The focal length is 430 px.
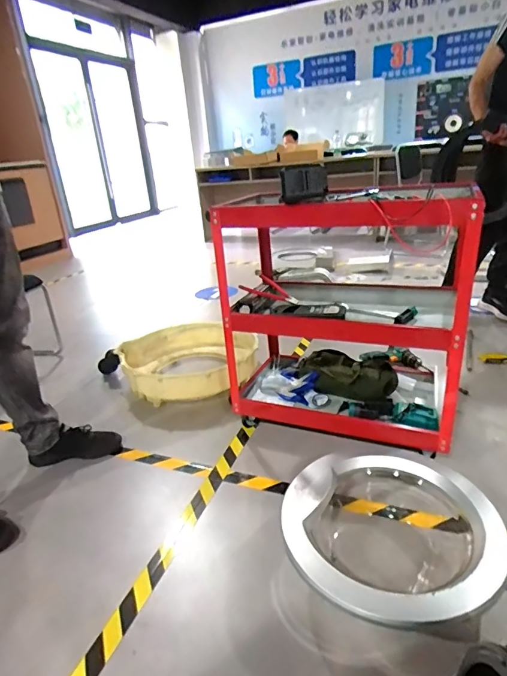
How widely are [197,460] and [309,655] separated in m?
0.613

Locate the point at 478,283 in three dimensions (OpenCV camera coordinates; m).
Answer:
(1.139, -0.275, 2.163)

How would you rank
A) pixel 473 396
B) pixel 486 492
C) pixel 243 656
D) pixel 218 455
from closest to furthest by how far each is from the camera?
pixel 243 656, pixel 486 492, pixel 218 455, pixel 473 396

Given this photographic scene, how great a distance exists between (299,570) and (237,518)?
29.1 centimetres

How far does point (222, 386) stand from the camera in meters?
1.524

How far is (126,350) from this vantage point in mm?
1784

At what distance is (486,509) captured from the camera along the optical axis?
0.876 meters

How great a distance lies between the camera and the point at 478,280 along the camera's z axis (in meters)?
2.146

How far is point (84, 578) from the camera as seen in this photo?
0.931m

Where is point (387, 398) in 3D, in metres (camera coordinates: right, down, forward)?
(0.418, 0.190, 1.333)

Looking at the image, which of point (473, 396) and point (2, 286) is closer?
point (2, 286)

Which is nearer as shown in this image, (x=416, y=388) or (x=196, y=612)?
(x=196, y=612)

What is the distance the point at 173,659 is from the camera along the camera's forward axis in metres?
0.783

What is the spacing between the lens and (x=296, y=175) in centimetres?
101.0

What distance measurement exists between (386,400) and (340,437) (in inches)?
7.65

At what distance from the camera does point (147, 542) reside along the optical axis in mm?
1020

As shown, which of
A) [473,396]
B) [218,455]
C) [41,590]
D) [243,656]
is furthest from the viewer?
[473,396]

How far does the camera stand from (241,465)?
1265 millimetres

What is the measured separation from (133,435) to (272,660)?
82.5 cm

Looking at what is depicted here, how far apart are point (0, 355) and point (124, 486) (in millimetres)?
518

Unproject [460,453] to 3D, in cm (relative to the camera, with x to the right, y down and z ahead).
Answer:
(59.1, 33.1, 122.0)

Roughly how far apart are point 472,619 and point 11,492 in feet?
3.801

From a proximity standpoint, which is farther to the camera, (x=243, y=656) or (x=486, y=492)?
(x=486, y=492)
